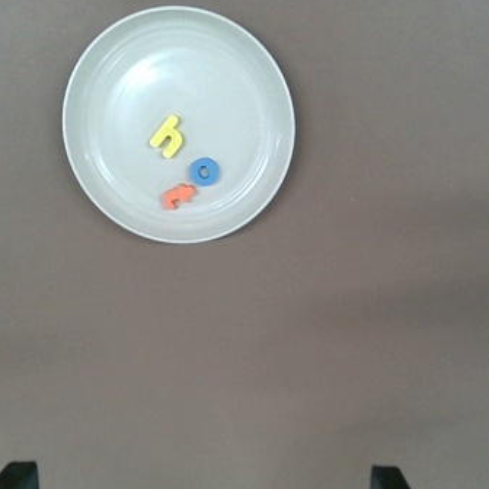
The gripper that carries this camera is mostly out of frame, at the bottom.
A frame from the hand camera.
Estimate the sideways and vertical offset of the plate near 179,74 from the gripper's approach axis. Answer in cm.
It's 4.4 centimetres to the left and 19.2 centimetres up in the gripper's frame.
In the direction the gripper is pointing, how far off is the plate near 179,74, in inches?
That'd be 13.6 inches.
